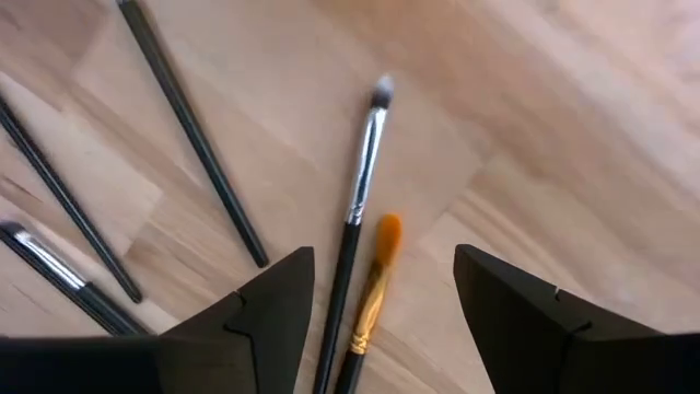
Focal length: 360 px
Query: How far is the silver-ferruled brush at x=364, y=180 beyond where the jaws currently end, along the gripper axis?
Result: Approx. 1.1in
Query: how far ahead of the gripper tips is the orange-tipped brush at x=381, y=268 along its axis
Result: Approx. 0.9in
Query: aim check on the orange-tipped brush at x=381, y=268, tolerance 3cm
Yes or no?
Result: Yes
